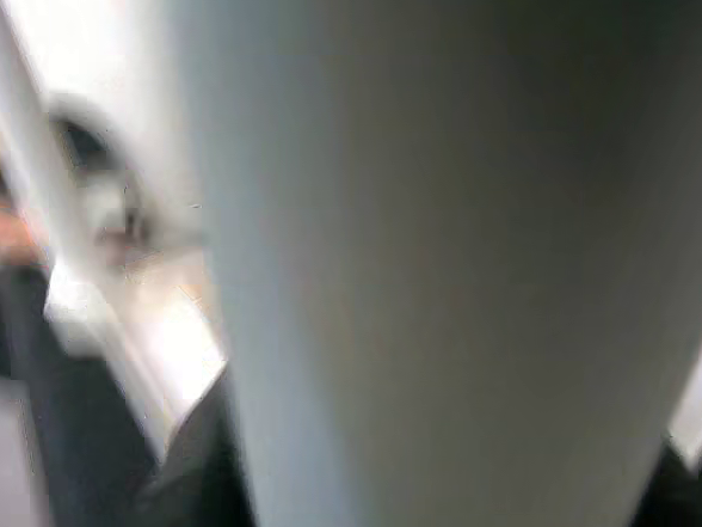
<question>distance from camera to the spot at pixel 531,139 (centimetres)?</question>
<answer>approx. 4.1 centimetres</answer>
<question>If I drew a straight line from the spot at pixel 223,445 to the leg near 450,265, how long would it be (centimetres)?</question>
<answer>approx. 4.3 centimetres</answer>
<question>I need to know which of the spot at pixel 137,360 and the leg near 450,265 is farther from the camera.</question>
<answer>the spot at pixel 137,360</answer>
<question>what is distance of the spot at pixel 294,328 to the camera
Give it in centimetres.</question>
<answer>approx. 5.3 centimetres</answer>
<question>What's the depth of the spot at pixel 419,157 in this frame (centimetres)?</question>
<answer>approx. 4.3 centimetres</answer>
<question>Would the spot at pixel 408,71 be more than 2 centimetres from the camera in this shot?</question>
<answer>yes</answer>
